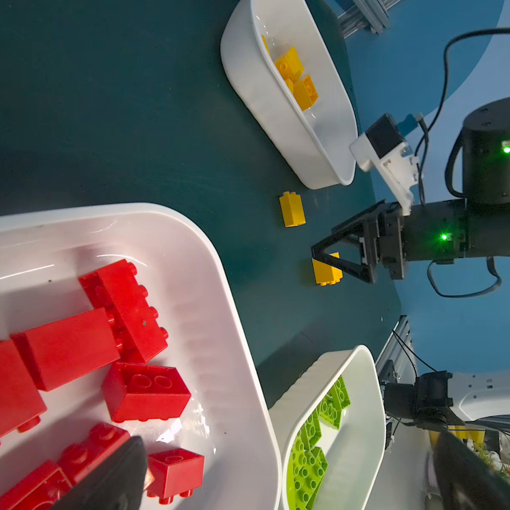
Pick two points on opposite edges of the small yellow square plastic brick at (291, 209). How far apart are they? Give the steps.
Real size: about 4.3 cm
Edges: (288, 192), (295, 225)
Apparent size = sqrt((295 - 288)^2 + (225 - 192)^2) = 34 px
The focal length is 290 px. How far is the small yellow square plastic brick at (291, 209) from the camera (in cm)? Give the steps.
Distance = focal length * real size / apparent size = 290 * 4.3 / 34 = 36.7 cm
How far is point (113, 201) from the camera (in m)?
0.21
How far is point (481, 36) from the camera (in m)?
0.59
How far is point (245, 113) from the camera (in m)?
0.34
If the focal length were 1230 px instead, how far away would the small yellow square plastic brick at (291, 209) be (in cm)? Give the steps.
Distance = focal length * real size / apparent size = 1230 * 4.3 / 34 = 155.6 cm
